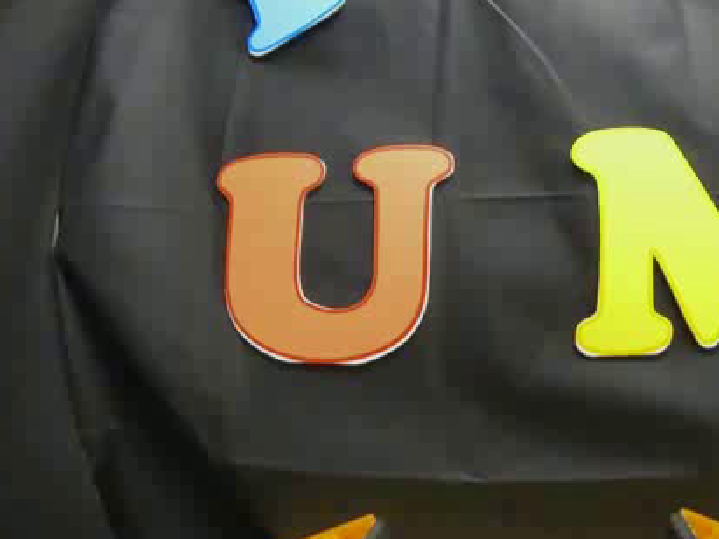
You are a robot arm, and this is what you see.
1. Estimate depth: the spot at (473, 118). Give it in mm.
About 611 mm.
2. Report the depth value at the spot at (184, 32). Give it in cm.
About 75.2 cm.
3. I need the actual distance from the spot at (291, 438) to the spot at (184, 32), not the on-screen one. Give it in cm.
About 65.6 cm.
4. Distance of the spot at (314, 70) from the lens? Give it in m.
About 0.686 m.
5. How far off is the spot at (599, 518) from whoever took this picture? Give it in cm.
About 52.8 cm.
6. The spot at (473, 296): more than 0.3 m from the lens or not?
Yep.
